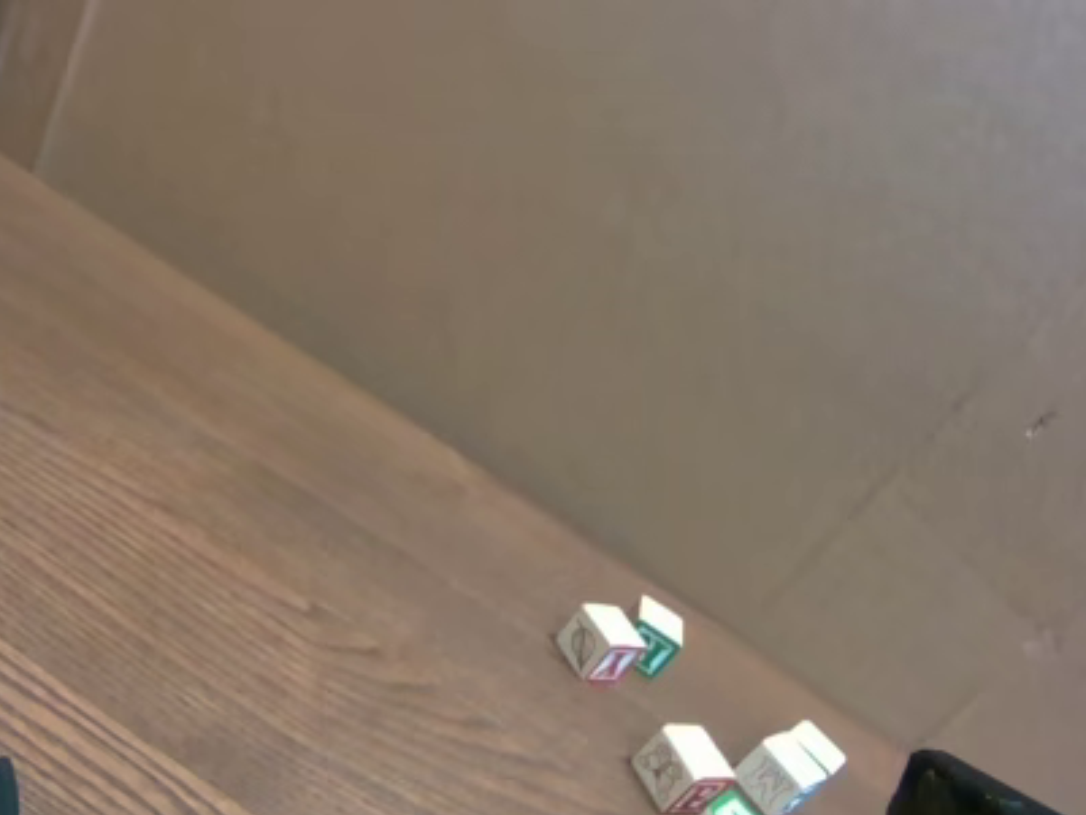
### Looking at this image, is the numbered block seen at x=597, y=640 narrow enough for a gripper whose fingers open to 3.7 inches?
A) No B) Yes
B

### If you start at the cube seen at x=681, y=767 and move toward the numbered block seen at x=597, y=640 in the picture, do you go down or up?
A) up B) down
A

